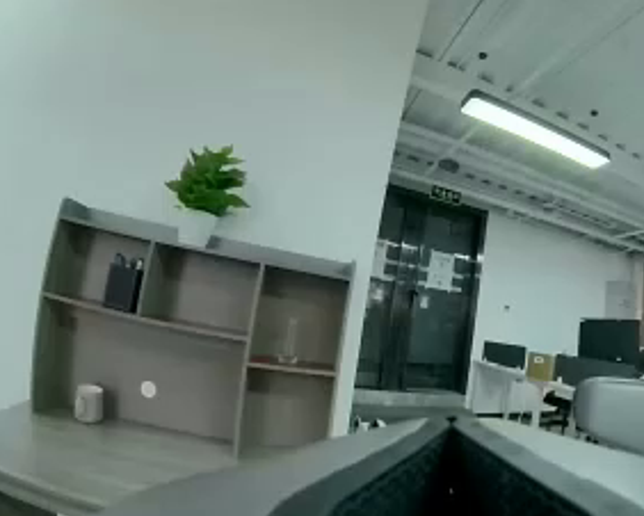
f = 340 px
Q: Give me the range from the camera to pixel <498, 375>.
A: About 3.70 metres.
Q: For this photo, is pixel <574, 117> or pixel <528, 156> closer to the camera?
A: Pixel <574, 117>.
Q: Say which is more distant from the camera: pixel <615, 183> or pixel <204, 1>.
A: Pixel <615, 183>.
